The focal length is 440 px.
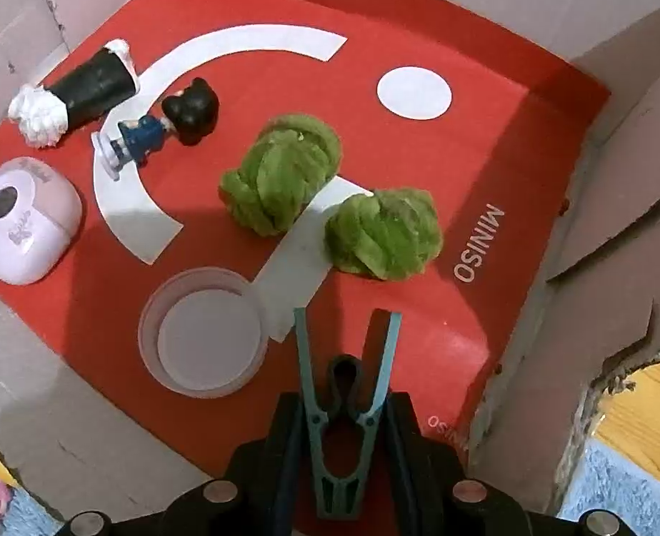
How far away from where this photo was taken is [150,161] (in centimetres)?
15.5

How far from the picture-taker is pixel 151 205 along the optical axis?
0.149 m

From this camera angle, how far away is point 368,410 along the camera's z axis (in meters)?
0.112

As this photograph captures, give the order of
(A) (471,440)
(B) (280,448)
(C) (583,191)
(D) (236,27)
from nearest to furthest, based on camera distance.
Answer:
(B) (280,448)
(A) (471,440)
(C) (583,191)
(D) (236,27)

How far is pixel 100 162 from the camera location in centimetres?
15.5

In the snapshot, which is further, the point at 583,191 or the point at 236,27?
the point at 236,27

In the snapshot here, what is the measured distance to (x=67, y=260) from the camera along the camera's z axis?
14.2 centimetres

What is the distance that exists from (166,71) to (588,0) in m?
0.175

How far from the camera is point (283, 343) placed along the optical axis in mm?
129

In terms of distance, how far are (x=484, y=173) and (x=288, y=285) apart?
0.266 feet

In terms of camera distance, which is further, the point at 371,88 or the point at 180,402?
the point at 371,88

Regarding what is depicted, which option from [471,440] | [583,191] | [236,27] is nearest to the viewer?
[471,440]

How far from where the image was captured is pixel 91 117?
163mm

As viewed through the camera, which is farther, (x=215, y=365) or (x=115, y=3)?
(x=115, y=3)

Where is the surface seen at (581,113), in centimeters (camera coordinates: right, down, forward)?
(10.6, -7.1, 15.6)

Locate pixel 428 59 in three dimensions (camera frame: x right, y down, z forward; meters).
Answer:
(0.042, -0.092, 0.170)

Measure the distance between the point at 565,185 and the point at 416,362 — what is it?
9.2 centimetres

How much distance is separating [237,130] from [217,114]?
0.035ft

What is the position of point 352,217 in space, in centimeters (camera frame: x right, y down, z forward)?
(0.6, -1.4, 11.7)

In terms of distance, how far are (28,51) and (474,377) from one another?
264mm

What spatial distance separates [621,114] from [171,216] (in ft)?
0.594

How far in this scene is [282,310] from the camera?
0.133 meters

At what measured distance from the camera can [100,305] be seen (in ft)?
0.443
